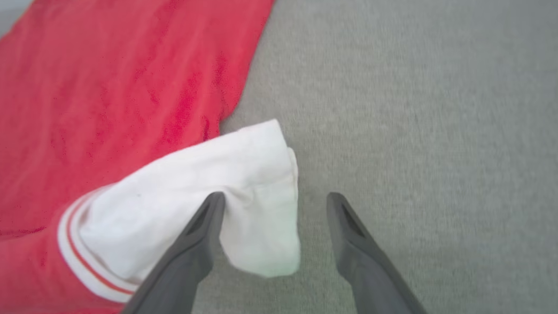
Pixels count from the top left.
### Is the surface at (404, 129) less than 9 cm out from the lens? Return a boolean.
False

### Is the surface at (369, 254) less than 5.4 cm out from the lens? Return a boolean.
False

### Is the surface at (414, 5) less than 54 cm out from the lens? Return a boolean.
True

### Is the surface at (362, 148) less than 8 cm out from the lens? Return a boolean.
False

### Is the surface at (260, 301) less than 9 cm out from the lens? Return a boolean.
False

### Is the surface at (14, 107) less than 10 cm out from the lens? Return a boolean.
False

